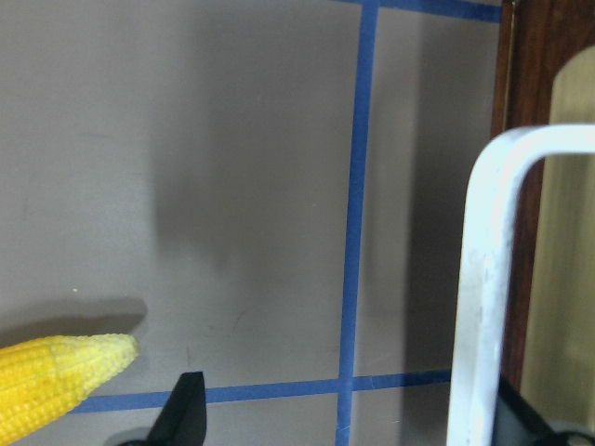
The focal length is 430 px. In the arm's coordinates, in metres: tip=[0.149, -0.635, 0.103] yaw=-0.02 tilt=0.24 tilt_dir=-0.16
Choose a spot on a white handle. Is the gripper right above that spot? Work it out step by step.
White handle: at (479, 278)
Spot straight below the gripper: (279, 293)
Error right in the image ≈ 0.046 m
Error up in the image ≈ 0.040 m
Image right, in the arm's axes = (cos(yaw), sin(yaw)) = (cos(-0.02), sin(-0.02)) = (1.000, -0.020)
Image up, in the arm's axes = (-sin(yaw), cos(yaw)) = (0.020, 1.000)
Move = error right × image right + error up × image up = 0.046 × (1.000, -0.020) + 0.040 × (0.020, 1.000) = (0.047, 0.039) m
Goal = tip + move = (0.149, -0.635) + (0.047, 0.039) = (0.196, -0.596) m
Distance to move = √(0.047² + 0.039²) = 0.061 m
Lined up (within 0.02 m)? 0.061 ≥ 0.02, so no
